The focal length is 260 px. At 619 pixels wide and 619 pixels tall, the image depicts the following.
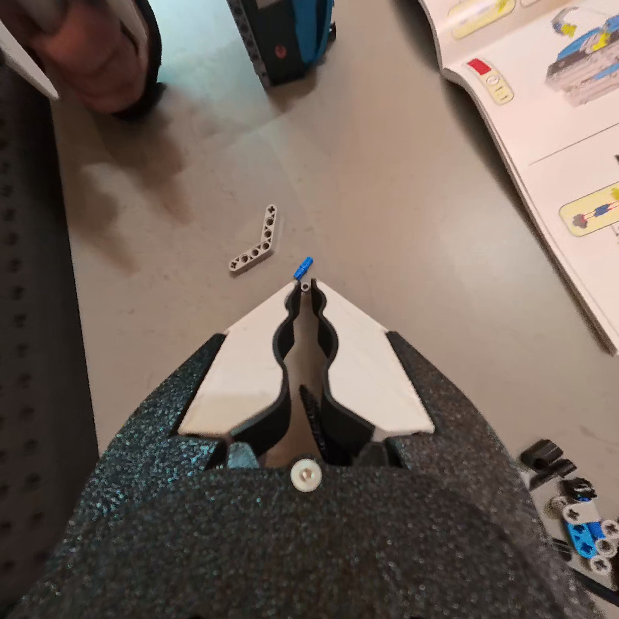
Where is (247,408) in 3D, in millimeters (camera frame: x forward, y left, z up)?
(69, 16, -26)

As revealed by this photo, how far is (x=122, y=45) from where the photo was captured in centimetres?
15.9

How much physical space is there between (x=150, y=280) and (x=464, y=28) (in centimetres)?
25.4

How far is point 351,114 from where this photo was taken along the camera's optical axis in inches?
6.78

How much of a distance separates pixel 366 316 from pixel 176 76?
25.3 cm

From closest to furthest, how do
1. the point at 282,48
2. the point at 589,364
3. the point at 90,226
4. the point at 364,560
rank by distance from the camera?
the point at 364,560 < the point at 589,364 < the point at 282,48 < the point at 90,226

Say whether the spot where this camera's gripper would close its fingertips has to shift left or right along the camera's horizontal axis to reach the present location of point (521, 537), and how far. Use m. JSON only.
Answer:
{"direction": "right", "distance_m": 0.039}

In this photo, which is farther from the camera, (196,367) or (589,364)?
(589,364)

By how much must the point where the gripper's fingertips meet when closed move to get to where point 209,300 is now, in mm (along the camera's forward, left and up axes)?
(24, 67, -9)

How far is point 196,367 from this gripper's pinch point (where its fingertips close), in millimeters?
86

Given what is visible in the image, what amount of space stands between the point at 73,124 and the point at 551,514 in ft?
1.384

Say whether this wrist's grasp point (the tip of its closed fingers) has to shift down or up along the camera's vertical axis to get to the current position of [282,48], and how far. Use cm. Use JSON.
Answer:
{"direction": "up", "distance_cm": 15.0}

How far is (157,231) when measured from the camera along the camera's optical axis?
0.632 ft

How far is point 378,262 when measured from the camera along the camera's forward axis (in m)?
0.156

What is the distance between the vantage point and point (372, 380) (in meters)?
0.076

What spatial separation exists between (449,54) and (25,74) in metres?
0.221

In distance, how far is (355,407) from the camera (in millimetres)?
69

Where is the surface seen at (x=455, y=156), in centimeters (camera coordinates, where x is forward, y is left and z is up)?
(15.4, -8.7, 9.1)

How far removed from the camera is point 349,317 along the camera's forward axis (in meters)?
0.103

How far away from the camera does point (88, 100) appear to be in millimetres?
179

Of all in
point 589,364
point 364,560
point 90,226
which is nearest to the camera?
point 364,560

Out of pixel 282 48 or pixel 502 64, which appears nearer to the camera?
pixel 502 64

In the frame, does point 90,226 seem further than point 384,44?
Yes

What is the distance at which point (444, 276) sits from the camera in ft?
0.482

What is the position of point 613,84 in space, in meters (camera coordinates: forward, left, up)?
(0.132, -0.154, 0.114)

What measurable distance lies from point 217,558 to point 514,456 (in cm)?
14.9

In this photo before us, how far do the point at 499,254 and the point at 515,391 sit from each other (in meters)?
0.072
